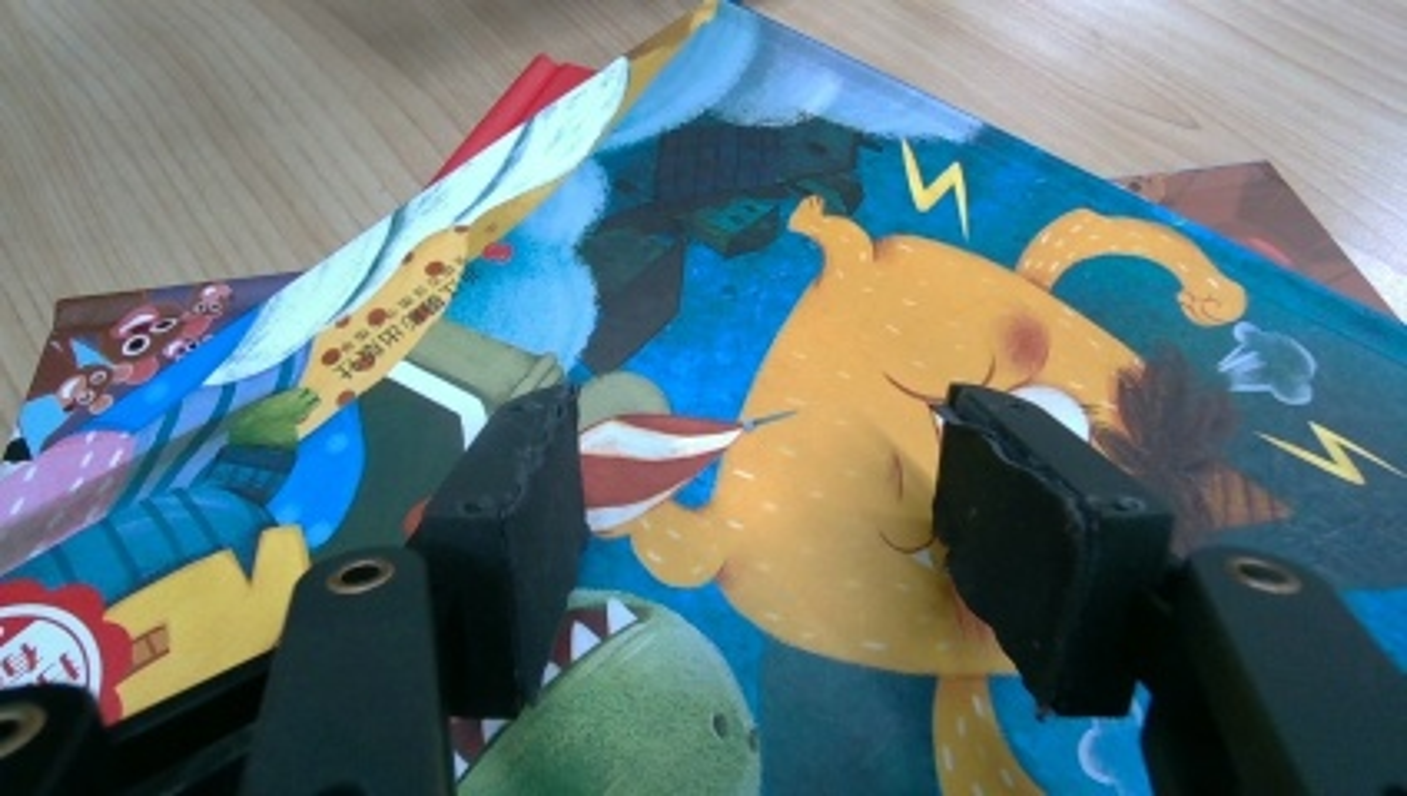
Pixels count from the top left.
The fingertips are 31mm off the work surface.
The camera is 131mm above the work surface.
